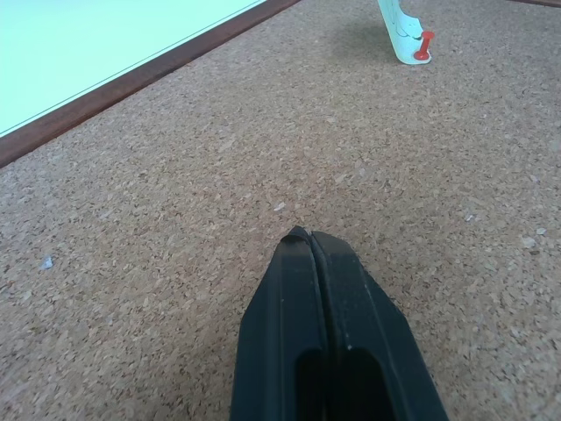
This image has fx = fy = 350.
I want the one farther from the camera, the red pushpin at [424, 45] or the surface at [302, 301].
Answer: The red pushpin at [424, 45]
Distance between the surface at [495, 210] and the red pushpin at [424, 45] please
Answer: About 105 mm
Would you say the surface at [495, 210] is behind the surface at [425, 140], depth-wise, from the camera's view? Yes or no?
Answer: No
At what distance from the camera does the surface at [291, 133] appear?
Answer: About 143 mm
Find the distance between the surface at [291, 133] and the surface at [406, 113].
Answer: About 51 mm
